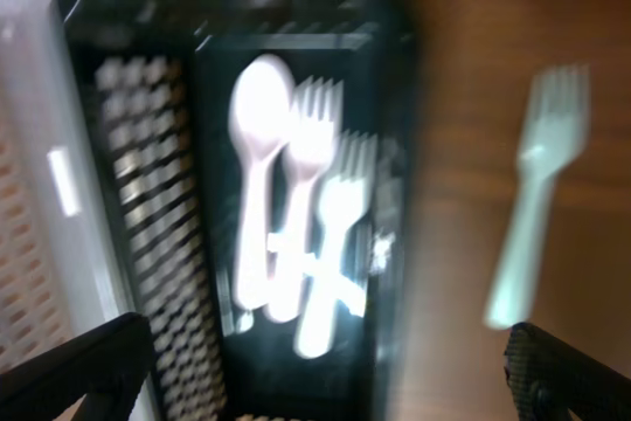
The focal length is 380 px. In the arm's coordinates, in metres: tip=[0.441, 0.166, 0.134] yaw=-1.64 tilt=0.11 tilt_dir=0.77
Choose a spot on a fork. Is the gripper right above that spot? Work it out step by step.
Fork: pixel (346, 192)
Spot straight below the gripper: (347, 187)
Gap right in the picture ≈ -0.001 m
Gap up in the picture ≈ -0.003 m
Picture right, in the arm's axes = (cos(yaw), sin(yaw)) = (cos(-1.64), sin(-1.64)) = (-0.069, -0.998)
Picture up, in the arm's axes = (-sin(yaw), cos(yaw)) = (0.998, -0.069)
Move = gap right * picture right + gap up * picture up = -0.001 * (-0.069, -0.998) + (-0.003) * (0.998, -0.069) = (-0.003, 0.001) m
New position = tip + move = (0.441, 0.166) + (-0.003, 0.001) = (0.438, 0.167) m
Length of the move = sqrt((-0.003)^2 + 0.001^2) = 0.003 m
Lined up (within 0.02 m)? 0.003 < 0.02, so yes
